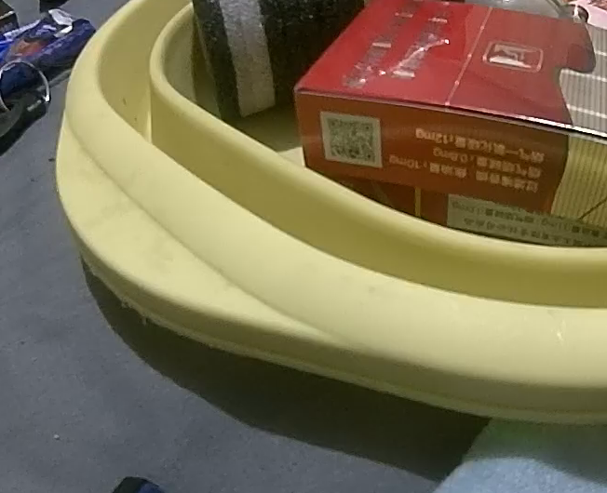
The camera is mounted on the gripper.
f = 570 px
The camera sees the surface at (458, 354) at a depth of 0.082 m.
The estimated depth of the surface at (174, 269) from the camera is 0.110 m.
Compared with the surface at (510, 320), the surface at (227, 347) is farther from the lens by 0.025 m.
